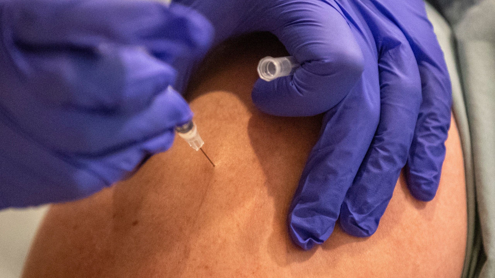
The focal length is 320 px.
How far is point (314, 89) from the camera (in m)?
0.17
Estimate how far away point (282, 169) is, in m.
0.17
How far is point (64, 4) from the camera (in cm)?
10.6
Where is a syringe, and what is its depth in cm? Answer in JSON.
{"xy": [192, 137], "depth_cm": 14.6}
